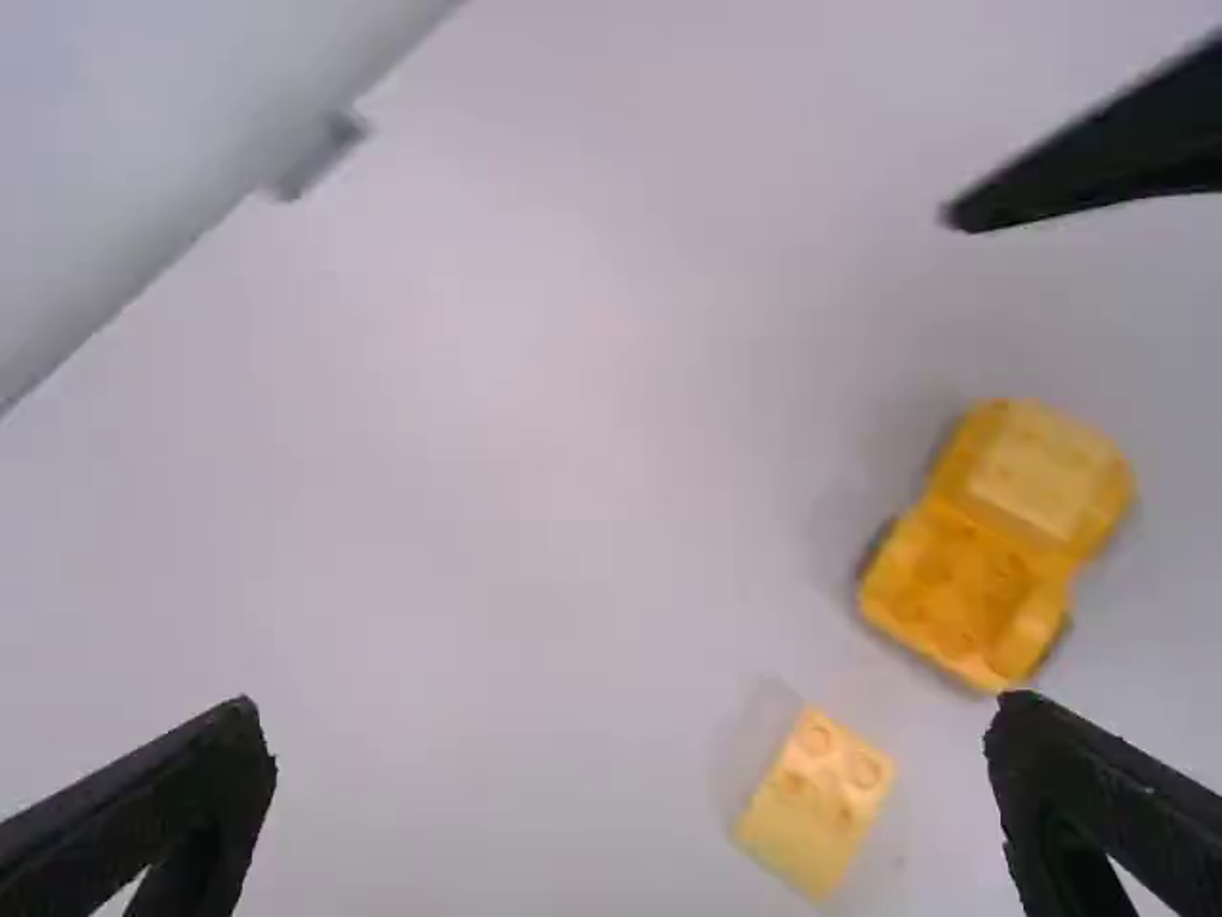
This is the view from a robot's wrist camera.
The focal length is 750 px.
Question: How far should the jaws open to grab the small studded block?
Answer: Something like 3 cm.

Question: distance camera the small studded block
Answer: Approximately 22 cm.

